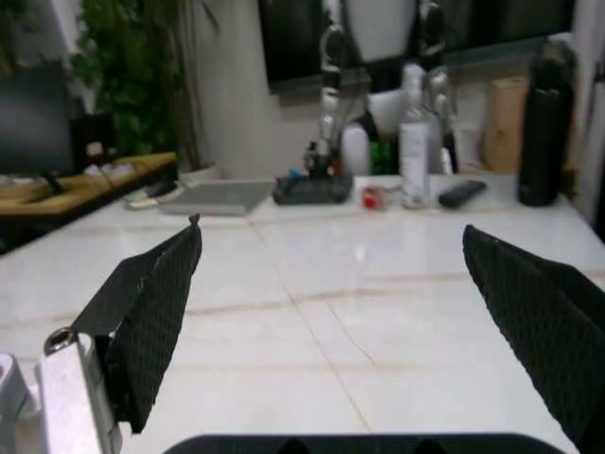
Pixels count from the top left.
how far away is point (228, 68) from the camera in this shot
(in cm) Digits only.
275.4
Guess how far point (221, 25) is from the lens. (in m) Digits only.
2.650
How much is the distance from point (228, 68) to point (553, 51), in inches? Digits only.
103.6
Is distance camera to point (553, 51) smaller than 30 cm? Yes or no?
no
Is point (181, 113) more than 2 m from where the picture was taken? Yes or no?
yes
